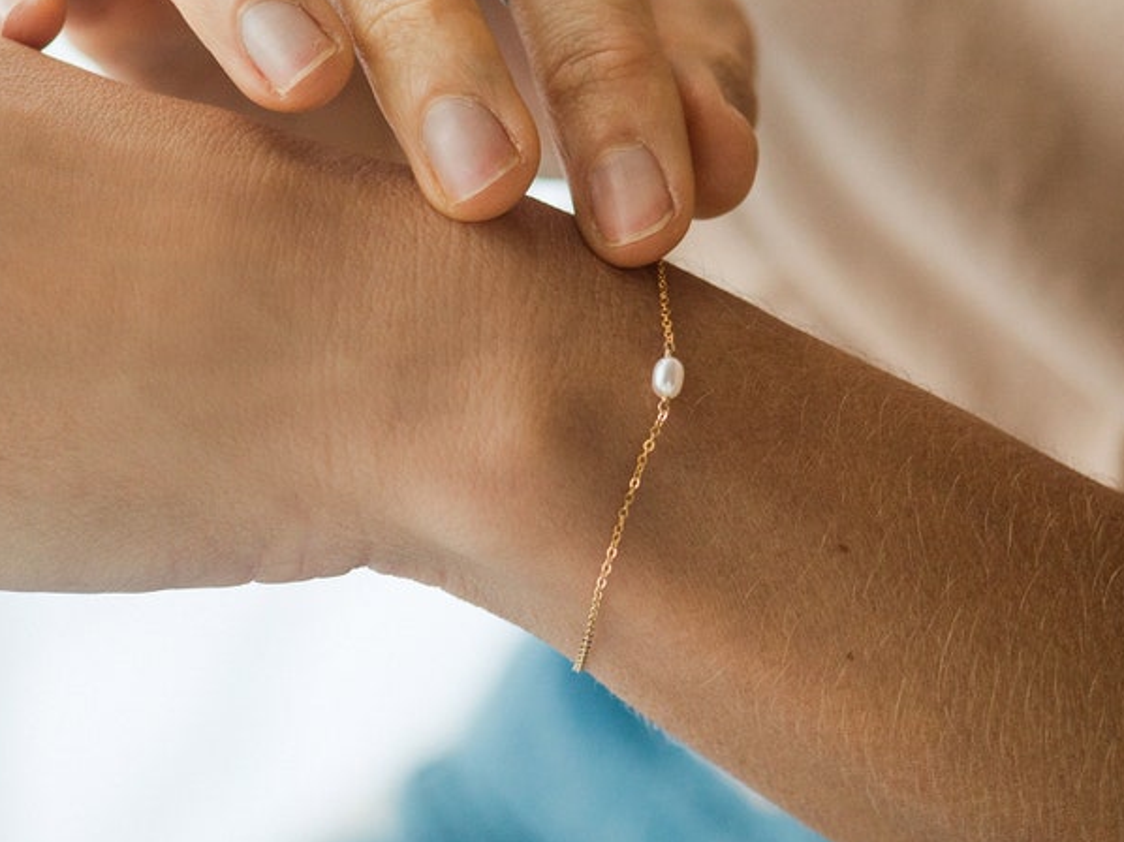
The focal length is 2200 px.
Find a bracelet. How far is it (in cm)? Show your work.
Location: (664, 405)
Edges: (581, 668), (664, 262)
Span in the image = sqrt((664 - 581)^2 + (668 - 262)^2) = 414 px
True span ≈ 5.2 cm
Depth = focal length * true span / span in the image = 2200 * 5.2 / 414 = 27.6 cm
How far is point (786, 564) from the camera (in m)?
0.271
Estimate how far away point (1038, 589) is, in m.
0.271
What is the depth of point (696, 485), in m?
0.274
